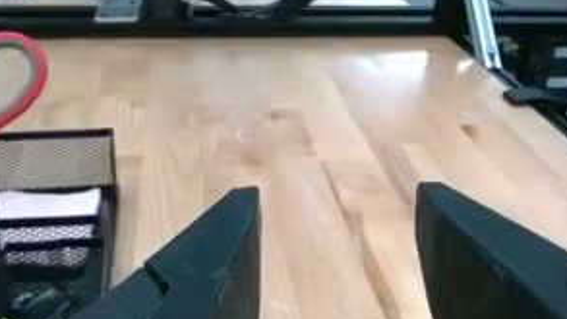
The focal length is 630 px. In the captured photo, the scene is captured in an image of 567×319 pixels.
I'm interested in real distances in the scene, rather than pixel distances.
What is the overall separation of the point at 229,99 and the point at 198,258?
523mm

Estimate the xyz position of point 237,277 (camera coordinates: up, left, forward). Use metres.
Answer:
(-0.015, 0.006, 0.080)

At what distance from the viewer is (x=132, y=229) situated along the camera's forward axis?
41.4cm

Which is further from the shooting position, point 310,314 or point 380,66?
point 380,66

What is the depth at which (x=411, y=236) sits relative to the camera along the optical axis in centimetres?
42.1

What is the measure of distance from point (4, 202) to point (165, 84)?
0.240m

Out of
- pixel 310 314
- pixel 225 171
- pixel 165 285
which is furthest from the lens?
pixel 225 171

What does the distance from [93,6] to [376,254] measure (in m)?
0.534

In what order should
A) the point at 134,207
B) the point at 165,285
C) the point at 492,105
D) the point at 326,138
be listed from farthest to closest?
the point at 492,105
the point at 326,138
the point at 134,207
the point at 165,285

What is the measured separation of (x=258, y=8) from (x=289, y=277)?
0.470m

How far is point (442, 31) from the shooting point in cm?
79.0

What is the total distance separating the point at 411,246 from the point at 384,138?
15.1cm

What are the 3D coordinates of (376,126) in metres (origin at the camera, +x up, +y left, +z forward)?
(0.030, -0.083, 0.561)

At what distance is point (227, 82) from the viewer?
0.632 metres

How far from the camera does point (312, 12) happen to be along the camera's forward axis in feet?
2.595

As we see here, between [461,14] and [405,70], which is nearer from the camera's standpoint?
[405,70]

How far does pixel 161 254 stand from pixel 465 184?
43.0 centimetres

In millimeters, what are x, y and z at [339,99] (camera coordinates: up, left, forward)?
(59, -54, 607)

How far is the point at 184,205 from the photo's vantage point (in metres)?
0.441

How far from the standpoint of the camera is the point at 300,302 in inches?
14.24

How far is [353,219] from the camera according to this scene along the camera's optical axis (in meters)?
0.436

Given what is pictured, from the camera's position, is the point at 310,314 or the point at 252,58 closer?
the point at 310,314

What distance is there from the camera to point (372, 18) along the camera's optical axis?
79.9 centimetres
